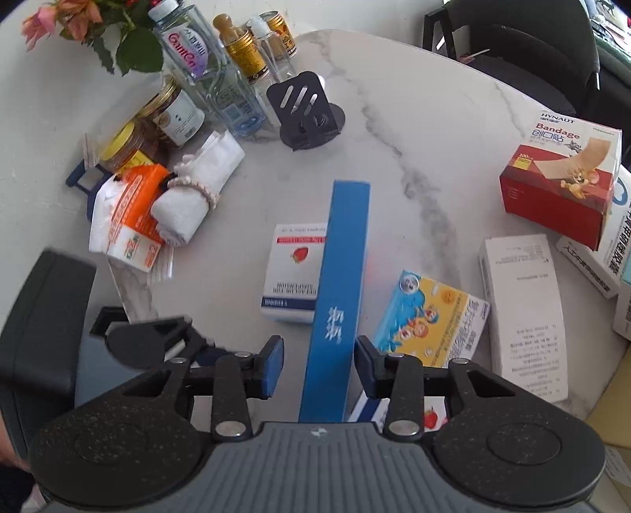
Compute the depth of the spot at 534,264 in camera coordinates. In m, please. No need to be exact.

Estimated at 0.19 m.

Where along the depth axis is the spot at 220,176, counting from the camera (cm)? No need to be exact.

Looks like 33 cm.

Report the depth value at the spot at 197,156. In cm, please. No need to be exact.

Close to 31 cm.

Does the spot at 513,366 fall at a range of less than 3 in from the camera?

No

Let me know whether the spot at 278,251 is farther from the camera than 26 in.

No

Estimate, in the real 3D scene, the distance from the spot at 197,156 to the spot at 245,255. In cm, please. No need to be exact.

About 14 cm.

